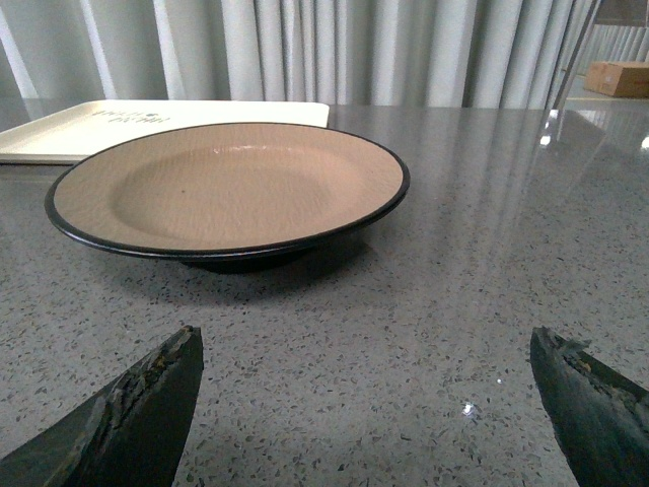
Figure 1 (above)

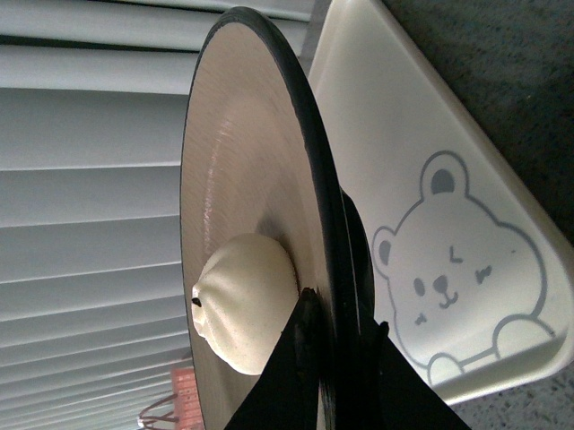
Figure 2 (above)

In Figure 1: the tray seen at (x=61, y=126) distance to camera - 0.543 m.
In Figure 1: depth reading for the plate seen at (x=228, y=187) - 0.314 m.
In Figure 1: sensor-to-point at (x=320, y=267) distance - 0.254 m.
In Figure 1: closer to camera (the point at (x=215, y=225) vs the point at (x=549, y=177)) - The point at (x=215, y=225).
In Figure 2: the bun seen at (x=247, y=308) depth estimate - 0.134 m.
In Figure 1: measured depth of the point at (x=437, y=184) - 0.381 m.
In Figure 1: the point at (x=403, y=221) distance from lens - 0.311 m.
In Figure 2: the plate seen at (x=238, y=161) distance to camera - 0.188 m.
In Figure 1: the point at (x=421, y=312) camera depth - 0.216 m.
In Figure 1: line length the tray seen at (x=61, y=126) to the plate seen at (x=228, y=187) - 0.383 m.
